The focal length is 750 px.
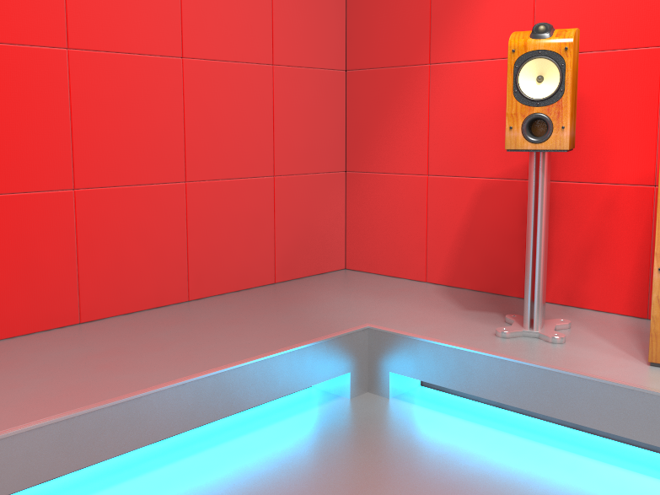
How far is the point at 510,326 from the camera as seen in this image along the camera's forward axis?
2.66 meters

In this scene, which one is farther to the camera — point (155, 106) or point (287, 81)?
point (287, 81)

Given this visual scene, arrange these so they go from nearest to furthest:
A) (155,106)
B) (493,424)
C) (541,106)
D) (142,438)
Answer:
(142,438) < (493,424) < (541,106) < (155,106)

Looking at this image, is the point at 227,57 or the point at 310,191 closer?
the point at 227,57

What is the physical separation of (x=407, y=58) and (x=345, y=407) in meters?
1.67

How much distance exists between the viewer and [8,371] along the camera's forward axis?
7.26ft

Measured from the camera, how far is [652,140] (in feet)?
9.06

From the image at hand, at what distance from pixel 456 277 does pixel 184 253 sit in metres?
1.22

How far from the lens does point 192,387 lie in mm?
2163

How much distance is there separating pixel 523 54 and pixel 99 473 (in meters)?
1.84

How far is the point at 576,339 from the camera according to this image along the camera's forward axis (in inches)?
102

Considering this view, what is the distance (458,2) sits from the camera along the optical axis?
323cm

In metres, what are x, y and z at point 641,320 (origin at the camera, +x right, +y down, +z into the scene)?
(1.16, 0.27, 2.84)

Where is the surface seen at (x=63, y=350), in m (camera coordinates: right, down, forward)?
(-0.87, 0.34, 2.43)

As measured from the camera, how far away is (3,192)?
98.0 inches

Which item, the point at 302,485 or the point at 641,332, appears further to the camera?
the point at 641,332

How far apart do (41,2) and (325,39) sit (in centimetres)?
144

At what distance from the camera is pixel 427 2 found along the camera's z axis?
3.33 m

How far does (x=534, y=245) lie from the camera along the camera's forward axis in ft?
8.63

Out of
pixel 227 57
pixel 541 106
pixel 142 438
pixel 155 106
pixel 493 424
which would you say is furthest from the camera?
pixel 227 57

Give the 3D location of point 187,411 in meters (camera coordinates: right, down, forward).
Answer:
(-0.41, 0.47, 2.16)

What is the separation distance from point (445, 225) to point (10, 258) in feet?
6.06

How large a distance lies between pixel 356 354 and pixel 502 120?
1.20 meters
